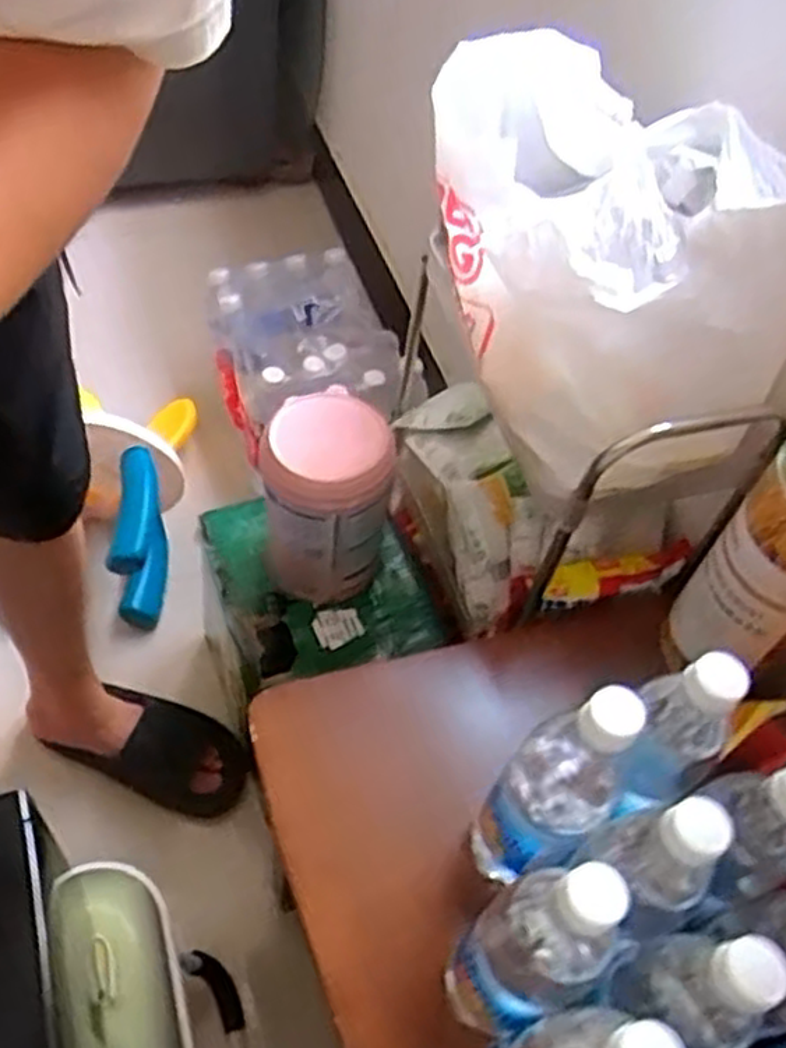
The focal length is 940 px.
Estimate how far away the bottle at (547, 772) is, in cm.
60.8
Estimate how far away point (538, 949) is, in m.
0.51
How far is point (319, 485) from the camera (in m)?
0.89
